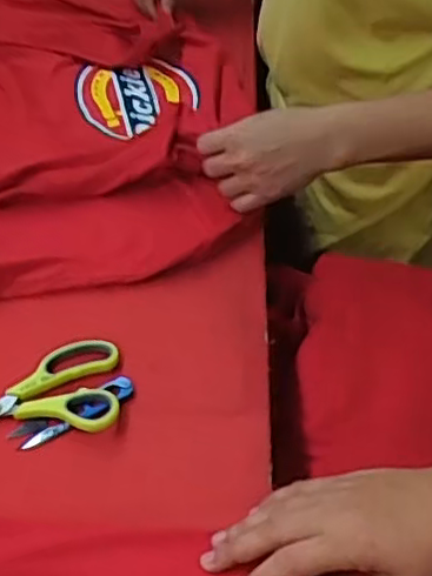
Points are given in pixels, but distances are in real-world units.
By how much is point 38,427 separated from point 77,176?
0.288 metres

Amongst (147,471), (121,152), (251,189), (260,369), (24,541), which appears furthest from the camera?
(121,152)

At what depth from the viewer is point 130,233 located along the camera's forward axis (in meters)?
0.738

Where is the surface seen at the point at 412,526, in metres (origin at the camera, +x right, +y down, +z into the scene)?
(0.124, 0.150, 0.482)

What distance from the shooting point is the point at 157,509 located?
556mm

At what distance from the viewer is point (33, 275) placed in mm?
692

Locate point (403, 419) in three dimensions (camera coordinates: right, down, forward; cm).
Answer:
(16.9, 11.9, 70.1)

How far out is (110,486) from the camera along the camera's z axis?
56.6cm

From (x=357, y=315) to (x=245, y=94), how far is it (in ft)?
0.966

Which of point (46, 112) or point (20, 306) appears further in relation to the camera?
point (46, 112)

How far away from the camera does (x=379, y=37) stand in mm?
744

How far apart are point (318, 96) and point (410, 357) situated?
0.289 m

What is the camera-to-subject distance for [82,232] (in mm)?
732

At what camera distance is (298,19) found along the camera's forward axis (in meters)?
0.758

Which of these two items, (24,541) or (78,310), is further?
(78,310)

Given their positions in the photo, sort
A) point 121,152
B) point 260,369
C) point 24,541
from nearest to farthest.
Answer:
point 24,541 < point 260,369 < point 121,152

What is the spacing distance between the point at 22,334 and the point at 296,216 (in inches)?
16.49

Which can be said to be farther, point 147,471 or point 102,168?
point 102,168

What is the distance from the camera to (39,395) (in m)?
0.612

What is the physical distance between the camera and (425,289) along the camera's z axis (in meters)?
0.776

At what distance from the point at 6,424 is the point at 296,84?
0.463m

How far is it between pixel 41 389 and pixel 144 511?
136 millimetres

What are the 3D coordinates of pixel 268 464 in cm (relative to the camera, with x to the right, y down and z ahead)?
(4.1, 13.6, 58.6)
